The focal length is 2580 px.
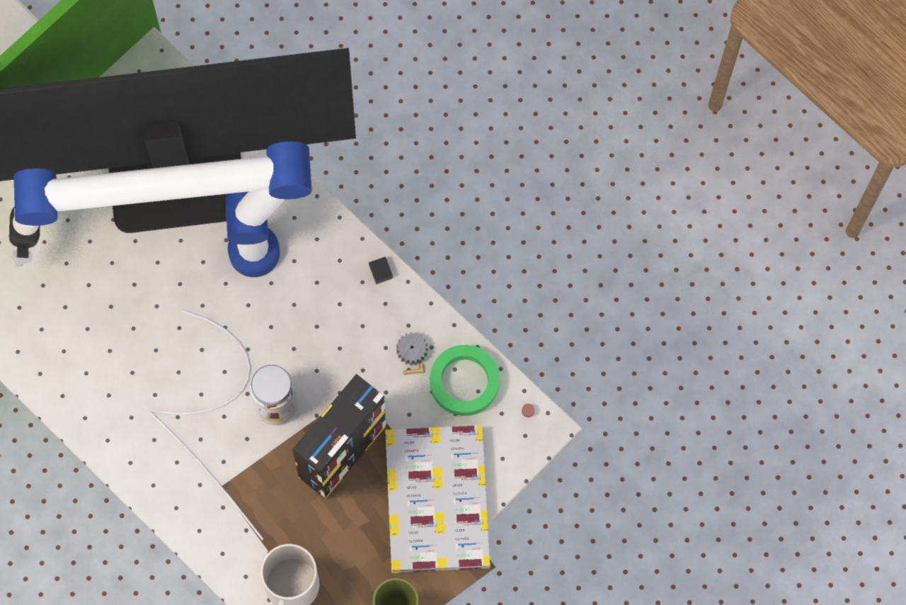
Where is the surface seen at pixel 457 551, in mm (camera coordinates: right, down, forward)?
(7, 395, 4093)

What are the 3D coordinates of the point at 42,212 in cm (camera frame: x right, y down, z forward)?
(-61.6, -13.5, 386.8)

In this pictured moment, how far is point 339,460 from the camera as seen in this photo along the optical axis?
4.023m

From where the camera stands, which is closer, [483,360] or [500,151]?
[483,360]

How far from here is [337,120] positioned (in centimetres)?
411.5

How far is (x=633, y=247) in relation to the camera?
5.170 m

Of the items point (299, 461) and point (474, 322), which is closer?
point (299, 461)

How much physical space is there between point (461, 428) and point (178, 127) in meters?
0.662

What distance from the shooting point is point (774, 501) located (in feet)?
16.491

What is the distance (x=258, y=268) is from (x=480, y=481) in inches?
19.87

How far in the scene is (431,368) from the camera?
13.713ft

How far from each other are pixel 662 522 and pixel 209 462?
3.878ft

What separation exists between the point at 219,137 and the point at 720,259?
1.397 metres

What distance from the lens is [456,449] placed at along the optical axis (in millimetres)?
4139

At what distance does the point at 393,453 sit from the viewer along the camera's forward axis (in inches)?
162.87

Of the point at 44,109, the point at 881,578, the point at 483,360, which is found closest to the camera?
the point at 44,109

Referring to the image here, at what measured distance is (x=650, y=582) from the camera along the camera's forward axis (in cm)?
497.9
